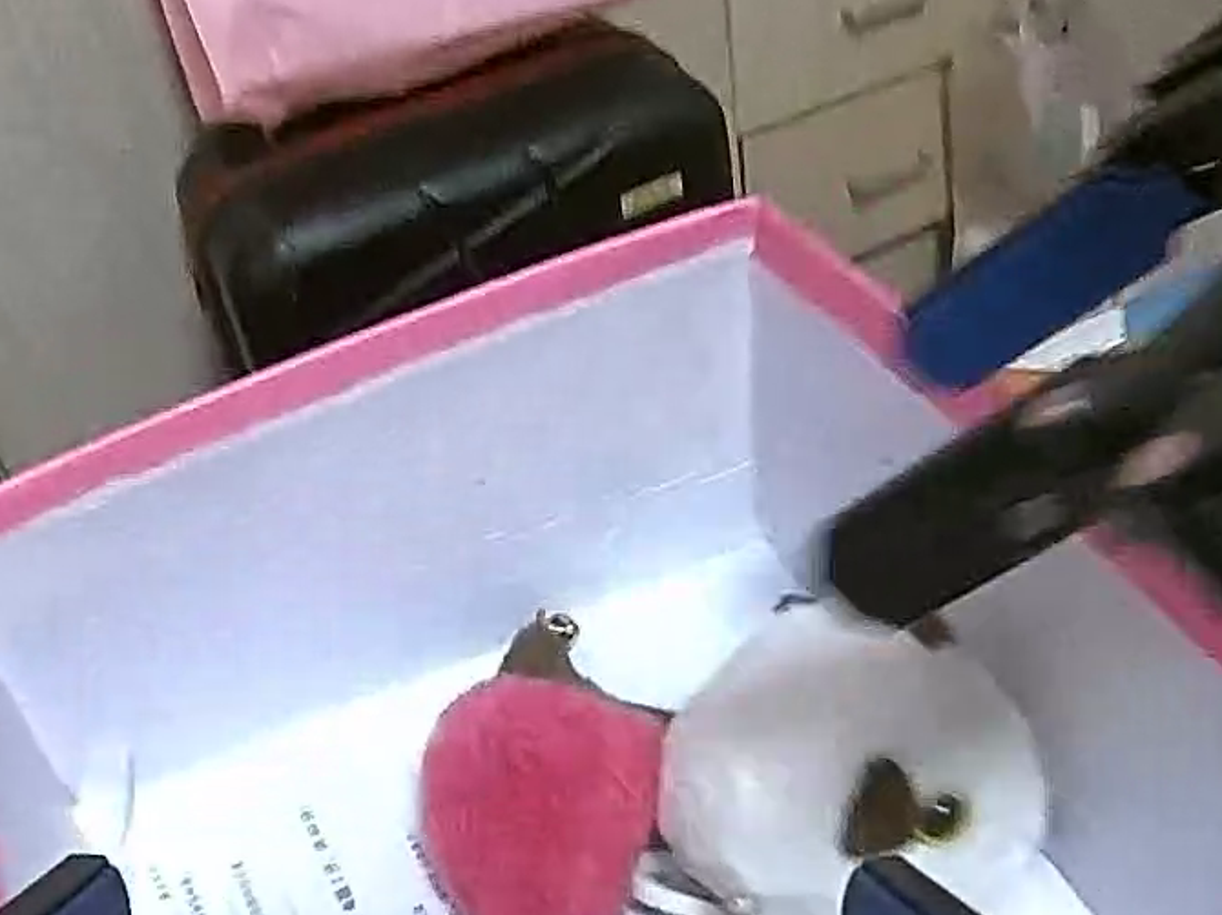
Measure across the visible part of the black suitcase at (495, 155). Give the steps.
Actual size ≈ 35.6 cm
Opposite edges: (192, 264), (697, 83)
Size in the image = sqrt((697 - 192)^2 + (264 - 83)^2) = 536 px
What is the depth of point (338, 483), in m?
0.304
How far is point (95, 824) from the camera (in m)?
0.328
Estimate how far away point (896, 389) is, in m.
0.279
